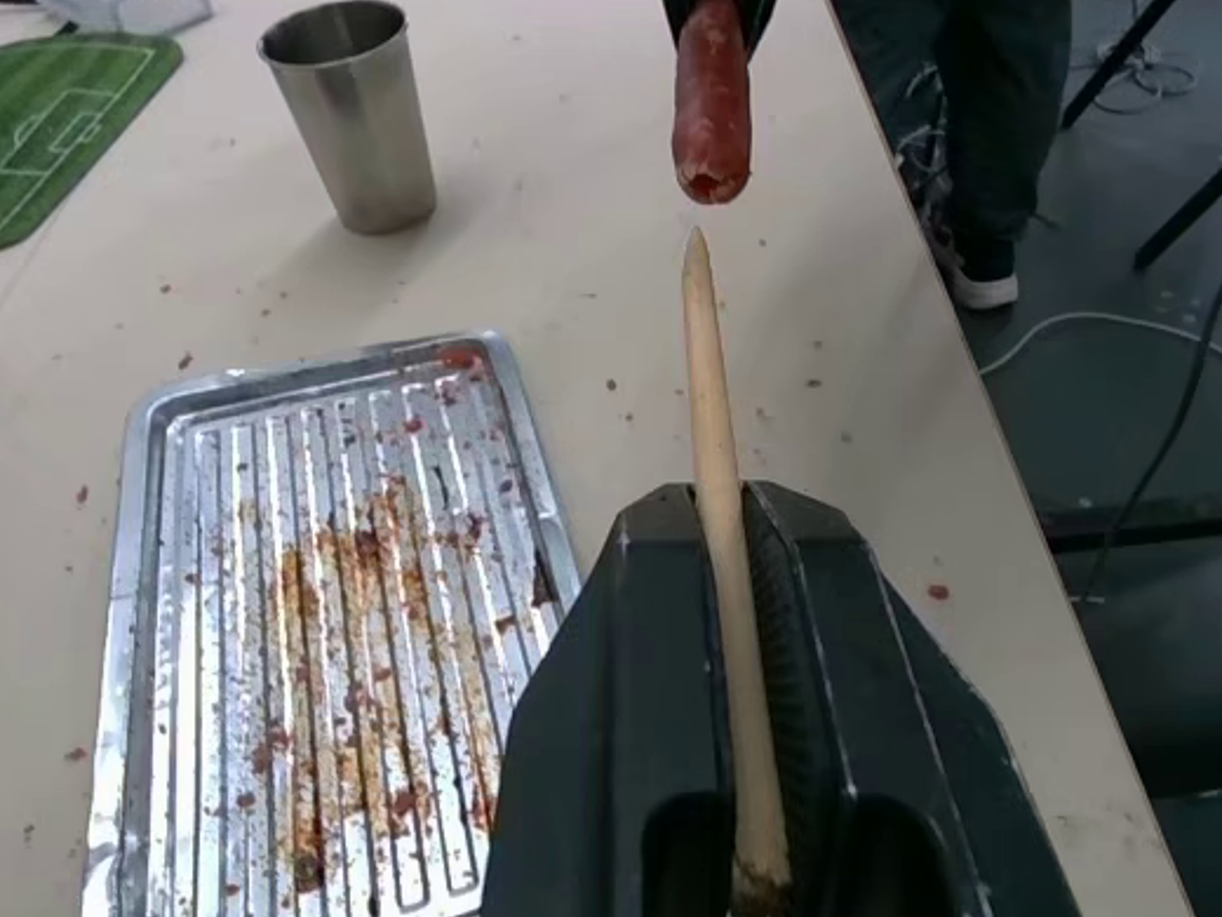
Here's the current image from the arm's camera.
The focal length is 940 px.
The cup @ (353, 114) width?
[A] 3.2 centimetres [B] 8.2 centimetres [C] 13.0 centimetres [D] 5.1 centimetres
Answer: [D] 5.1 centimetres
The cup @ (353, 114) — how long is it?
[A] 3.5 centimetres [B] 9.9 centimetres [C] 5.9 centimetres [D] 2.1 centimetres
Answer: [B] 9.9 centimetres
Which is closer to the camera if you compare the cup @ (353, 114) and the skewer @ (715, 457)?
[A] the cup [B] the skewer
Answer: [B] the skewer
